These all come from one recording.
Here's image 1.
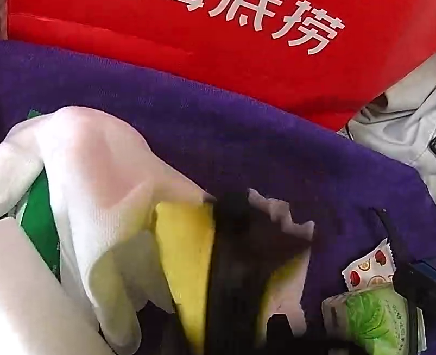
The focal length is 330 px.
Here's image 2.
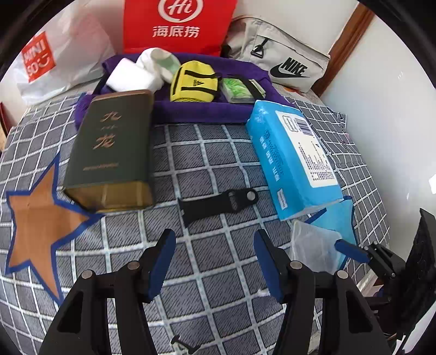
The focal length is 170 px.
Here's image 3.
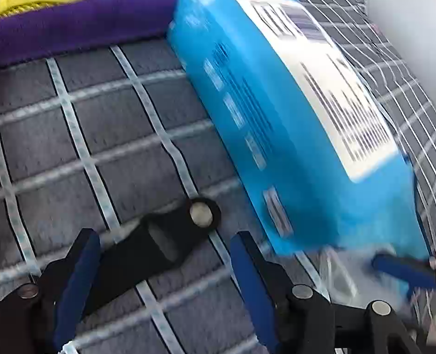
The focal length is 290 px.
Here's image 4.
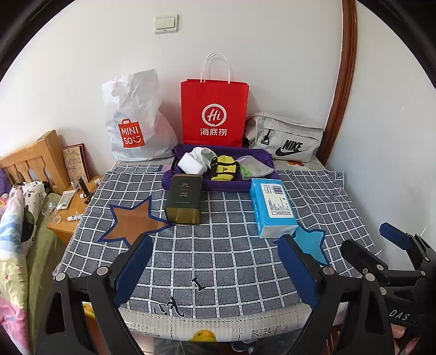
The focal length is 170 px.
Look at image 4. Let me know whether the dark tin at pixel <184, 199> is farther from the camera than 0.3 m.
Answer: yep
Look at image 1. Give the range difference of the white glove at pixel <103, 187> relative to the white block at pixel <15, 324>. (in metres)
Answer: roughly 0.020 m
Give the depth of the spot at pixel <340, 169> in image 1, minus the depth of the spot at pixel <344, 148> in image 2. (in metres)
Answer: -0.110 m
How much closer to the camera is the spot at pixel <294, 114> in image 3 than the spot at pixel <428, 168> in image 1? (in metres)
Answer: 0.129 m
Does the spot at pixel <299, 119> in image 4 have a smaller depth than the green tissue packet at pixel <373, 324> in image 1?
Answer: nope
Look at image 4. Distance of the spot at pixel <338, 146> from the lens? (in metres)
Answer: roughly 0.668 m
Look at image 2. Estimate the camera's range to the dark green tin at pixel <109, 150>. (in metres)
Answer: roughly 0.111 m
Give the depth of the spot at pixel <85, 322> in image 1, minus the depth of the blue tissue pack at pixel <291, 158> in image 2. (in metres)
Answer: -0.080 m
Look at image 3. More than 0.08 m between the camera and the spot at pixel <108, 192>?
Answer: yep
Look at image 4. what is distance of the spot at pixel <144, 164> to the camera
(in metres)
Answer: roughly 0.556 m
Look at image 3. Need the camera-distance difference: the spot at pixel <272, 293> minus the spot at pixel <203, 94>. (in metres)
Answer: roughly -0.081 m
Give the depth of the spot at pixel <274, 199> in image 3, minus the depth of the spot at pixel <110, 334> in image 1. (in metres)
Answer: 0.040 m
